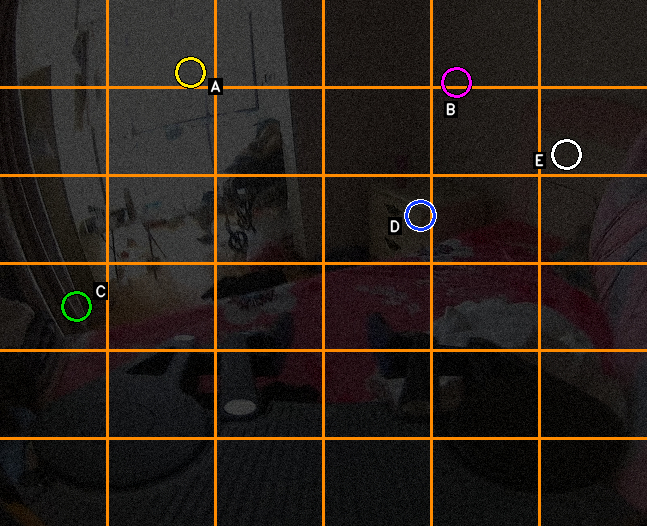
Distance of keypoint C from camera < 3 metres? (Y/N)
Y.
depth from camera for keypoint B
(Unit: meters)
1.22
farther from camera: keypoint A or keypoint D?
keypoint A
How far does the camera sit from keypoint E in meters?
0.75
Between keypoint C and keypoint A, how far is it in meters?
2.63
